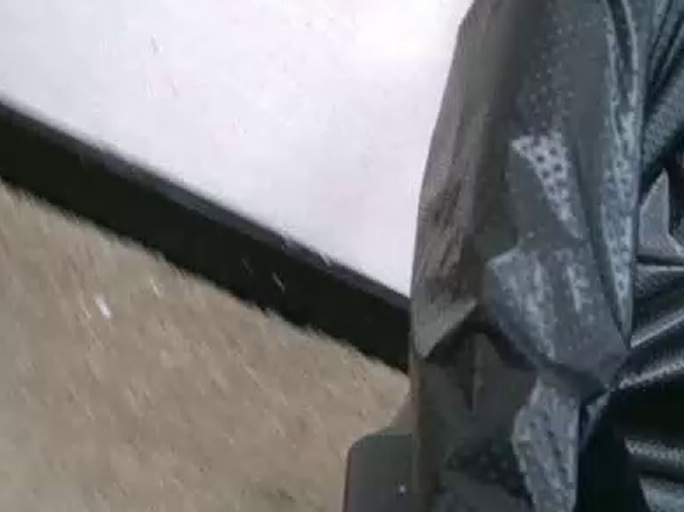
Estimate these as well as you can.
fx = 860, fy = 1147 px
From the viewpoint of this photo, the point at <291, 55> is 50.6 cm away.
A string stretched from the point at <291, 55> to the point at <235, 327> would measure 16.0 cm.
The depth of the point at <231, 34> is 50.4 cm.
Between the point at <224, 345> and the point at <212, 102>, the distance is 12.9 cm.
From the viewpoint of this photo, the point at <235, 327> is 59.7 cm away.
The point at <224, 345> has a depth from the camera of 58.8 cm.
